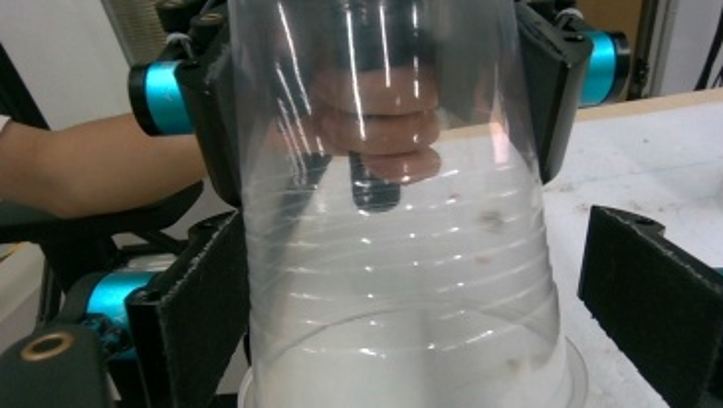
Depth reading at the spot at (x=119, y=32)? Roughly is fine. About 2.3 meters
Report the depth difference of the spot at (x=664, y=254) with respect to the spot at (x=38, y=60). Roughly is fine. About -2.1 meters
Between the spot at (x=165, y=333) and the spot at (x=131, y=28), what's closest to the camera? The spot at (x=165, y=333)
